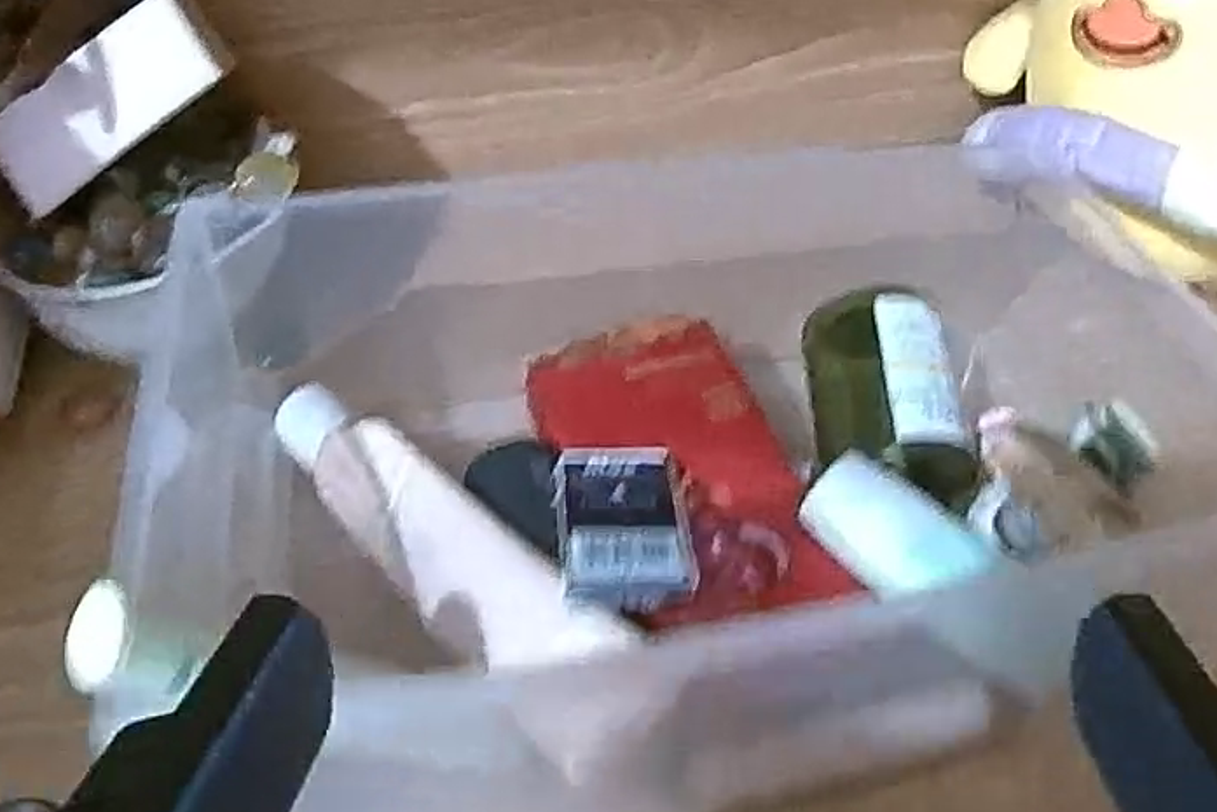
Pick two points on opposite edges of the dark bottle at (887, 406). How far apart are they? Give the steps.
True size: about 3.8 cm
Edges: (814, 425), (957, 389)
Size in the image = sqrt((957 - 814)^2 + (425 - 389)^2) = 147 px
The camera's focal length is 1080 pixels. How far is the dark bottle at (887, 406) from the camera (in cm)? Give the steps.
Depth = focal length * true size / size in the image = 1080 * 3.8 / 147 = 27.9 cm
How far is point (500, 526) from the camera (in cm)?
24.0
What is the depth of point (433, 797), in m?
0.18
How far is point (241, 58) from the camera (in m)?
0.35
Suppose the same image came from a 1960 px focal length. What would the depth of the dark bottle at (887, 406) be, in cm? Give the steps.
Depth = focal length * true size / size in the image = 1960 * 3.8 / 147 = 50.7 cm
